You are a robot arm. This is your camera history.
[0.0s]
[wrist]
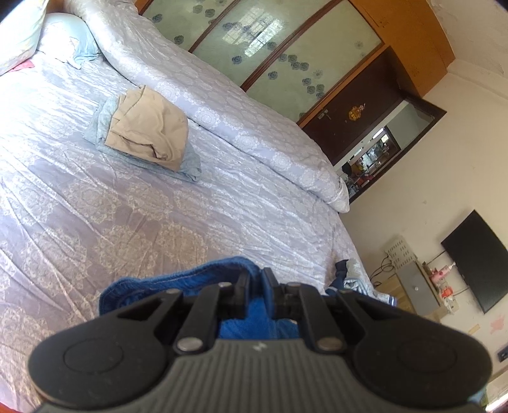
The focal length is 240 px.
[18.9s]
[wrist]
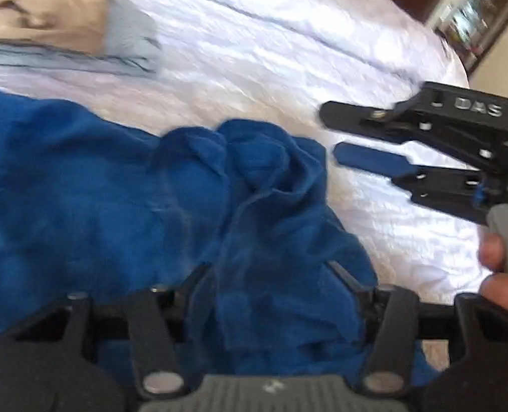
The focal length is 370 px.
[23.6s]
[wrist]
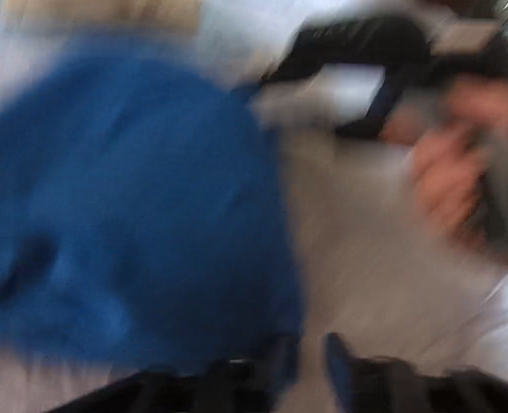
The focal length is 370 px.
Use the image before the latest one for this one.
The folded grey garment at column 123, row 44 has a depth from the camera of thirty-four centimetres.
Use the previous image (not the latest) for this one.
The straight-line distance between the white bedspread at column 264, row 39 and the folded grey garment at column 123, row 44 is thirty-six centimetres.
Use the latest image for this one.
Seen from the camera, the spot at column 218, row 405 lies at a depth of seven centimetres.
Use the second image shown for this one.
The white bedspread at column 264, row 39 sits sixty-three centimetres from the camera.
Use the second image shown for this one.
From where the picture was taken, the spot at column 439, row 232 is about forty-three centimetres away.
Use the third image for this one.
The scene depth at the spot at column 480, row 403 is six centimetres.
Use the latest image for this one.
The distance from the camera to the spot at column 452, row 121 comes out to seventeen centimetres.
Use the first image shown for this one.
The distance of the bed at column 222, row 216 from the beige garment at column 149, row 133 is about twenty-six centimetres.
